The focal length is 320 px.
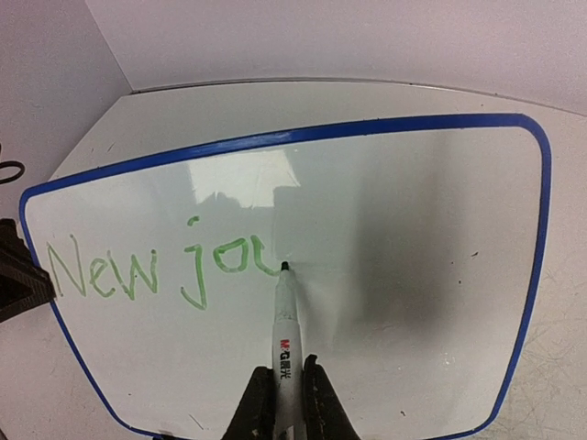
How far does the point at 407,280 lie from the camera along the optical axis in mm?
133

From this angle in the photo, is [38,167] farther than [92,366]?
Yes

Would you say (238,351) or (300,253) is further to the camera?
(238,351)

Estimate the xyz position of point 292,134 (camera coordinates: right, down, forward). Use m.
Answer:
(0.002, -0.034, 0.120)

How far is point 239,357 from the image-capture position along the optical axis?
0.524ft

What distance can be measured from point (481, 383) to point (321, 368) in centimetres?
13.1

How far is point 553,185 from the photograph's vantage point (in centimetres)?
28.6

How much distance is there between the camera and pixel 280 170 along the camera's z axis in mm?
125

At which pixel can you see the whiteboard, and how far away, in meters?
[404,229], 0.126 meters

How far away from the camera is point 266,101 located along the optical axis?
499 mm

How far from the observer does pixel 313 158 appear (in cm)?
12.1

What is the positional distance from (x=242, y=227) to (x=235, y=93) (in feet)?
1.555

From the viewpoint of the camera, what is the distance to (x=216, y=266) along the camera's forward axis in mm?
143

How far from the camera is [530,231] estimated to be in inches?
4.60

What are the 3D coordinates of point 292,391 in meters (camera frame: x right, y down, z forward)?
(0.002, 0.045, 0.076)

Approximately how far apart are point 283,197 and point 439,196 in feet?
0.212

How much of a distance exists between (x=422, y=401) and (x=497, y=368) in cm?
4.9
